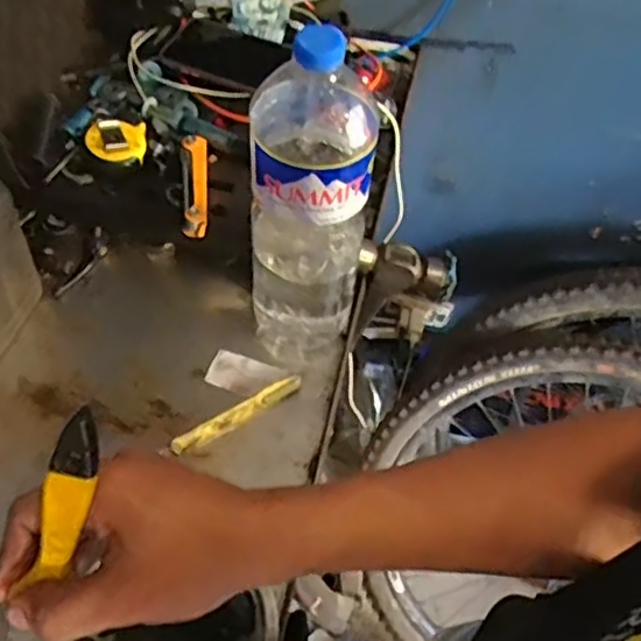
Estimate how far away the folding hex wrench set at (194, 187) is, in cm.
68.9
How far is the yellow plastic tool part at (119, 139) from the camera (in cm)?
71.2
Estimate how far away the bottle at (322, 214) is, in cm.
56.4
